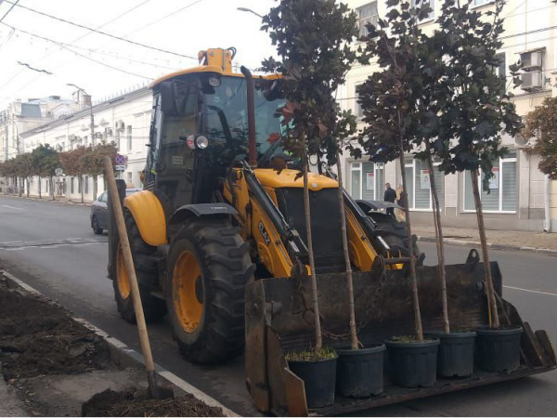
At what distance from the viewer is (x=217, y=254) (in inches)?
224

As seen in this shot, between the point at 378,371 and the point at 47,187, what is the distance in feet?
239

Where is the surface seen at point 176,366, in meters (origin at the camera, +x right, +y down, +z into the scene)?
(-1.02, 1.59, 6.31)

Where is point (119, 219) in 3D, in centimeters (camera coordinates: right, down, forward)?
(-111, 7, 438)

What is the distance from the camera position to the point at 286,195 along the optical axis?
638 cm

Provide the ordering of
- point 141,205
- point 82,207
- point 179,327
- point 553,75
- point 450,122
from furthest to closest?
1. point 82,207
2. point 553,75
3. point 141,205
4. point 179,327
5. point 450,122

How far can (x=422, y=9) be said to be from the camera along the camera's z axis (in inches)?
205

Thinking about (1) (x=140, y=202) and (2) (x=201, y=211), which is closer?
(2) (x=201, y=211)

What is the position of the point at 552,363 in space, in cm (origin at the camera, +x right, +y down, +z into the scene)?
(239, 135, 541)

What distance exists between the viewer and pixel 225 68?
294 inches

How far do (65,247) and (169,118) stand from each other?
10969mm

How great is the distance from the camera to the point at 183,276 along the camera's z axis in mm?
6577

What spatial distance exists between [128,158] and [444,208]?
29.8 metres

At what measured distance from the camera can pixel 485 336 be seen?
5.24m

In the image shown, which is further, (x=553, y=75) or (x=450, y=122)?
(x=553, y=75)

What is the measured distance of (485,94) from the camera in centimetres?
524

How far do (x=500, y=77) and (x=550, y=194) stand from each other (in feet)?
58.2

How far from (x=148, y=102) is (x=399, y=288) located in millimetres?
40418

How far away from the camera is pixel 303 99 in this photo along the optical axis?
16.3 feet

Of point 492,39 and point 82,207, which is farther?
point 82,207

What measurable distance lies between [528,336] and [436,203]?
4.69 feet

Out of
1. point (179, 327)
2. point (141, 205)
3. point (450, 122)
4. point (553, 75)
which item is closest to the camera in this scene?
point (450, 122)

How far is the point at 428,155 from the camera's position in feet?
17.6
